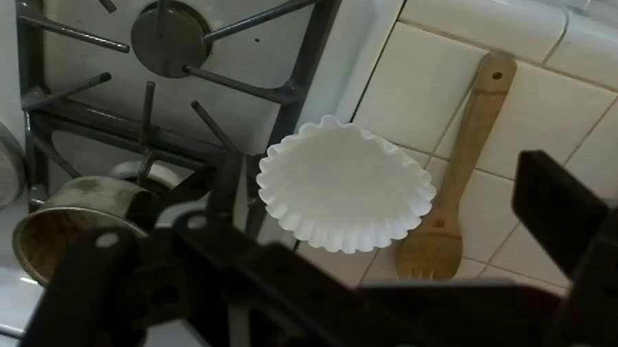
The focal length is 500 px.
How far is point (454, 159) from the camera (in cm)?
45.8
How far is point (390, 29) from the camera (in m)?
0.40
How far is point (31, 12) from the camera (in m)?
0.43
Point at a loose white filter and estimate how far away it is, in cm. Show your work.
Position in the image: (344, 183)
Edges: (267, 152), (416, 227)
Apparent size = sqrt((416 - 267)^2 + (227 - 152)^2) = 167 px
Physical size: about 14.8 cm
Distance from the camera = focal length * physical size / apparent size = 500 * 14.8 / 167 = 44.3 cm
